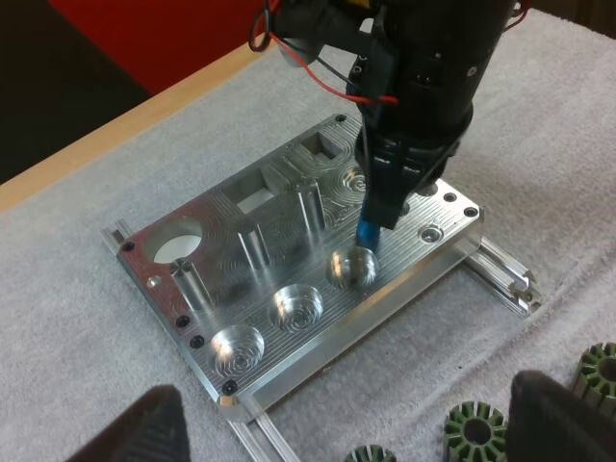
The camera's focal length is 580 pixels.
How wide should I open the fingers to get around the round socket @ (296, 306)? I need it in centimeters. Roughly 4.0 cm
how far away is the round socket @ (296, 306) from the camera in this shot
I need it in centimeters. Roughly 41.4 cm
